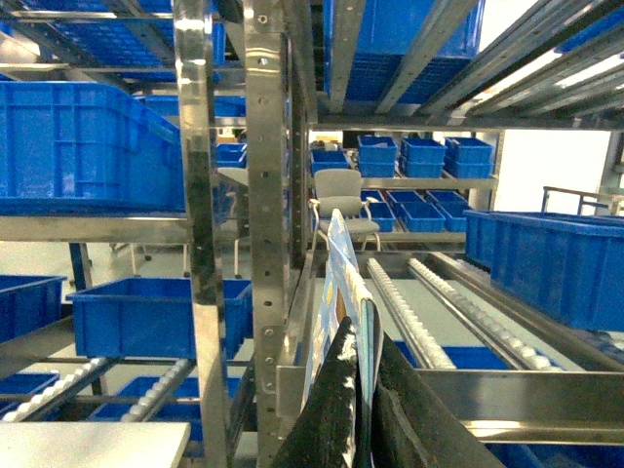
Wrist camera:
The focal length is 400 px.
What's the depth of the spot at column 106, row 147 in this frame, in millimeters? 546mm
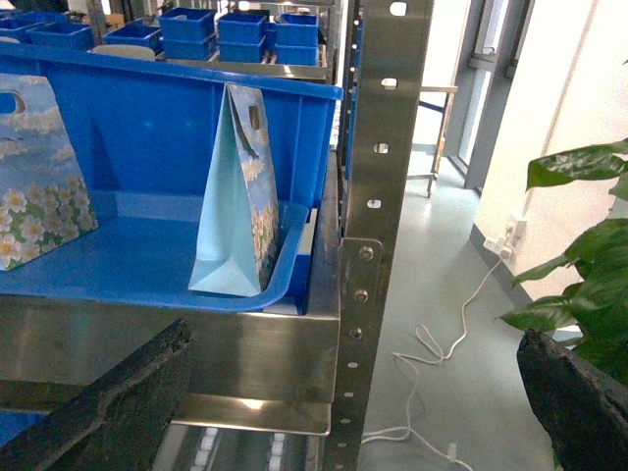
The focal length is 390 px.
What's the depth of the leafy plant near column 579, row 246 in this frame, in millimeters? 891mm
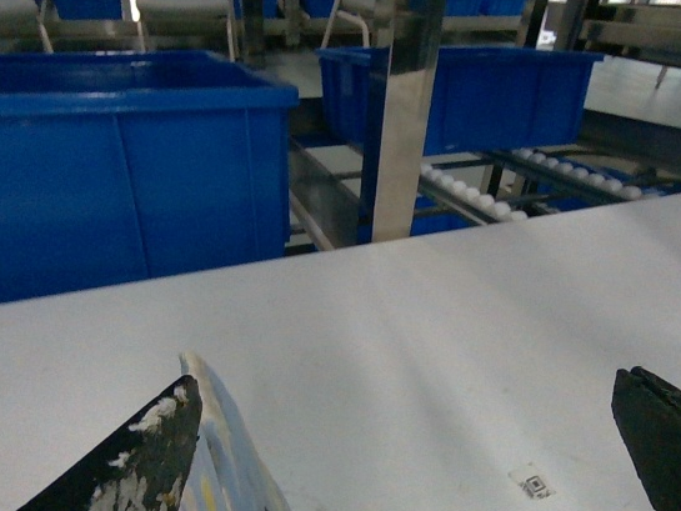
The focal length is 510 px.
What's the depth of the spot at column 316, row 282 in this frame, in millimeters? 393mm
